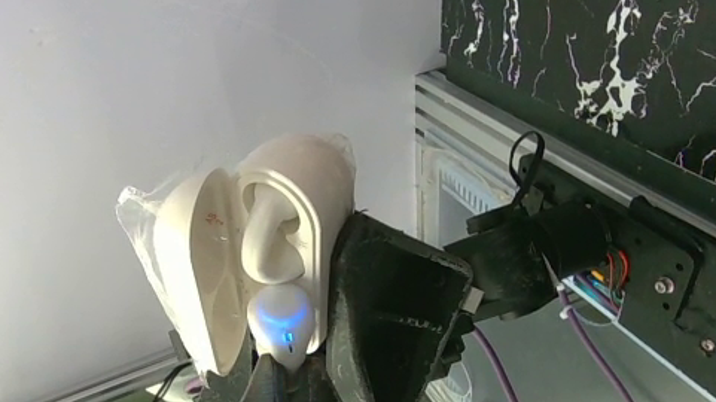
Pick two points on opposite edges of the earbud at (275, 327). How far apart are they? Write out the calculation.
Actual size ≈ 1.5 cm
Endpoints: (250, 327), (313, 327)
Size in the image = 313 - 250 = 63 px
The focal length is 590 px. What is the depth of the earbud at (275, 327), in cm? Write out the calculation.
Distance from the camera = focal length × actual size / size in the image = 590 × 1.5 / 63 = 14.0 cm
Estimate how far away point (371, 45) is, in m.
0.68
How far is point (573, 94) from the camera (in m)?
0.49
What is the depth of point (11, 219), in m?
0.64
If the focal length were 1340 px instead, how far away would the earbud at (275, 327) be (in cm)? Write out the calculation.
Distance from the camera = focal length × actual size / size in the image = 1340 × 1.5 / 63 = 31.9 cm
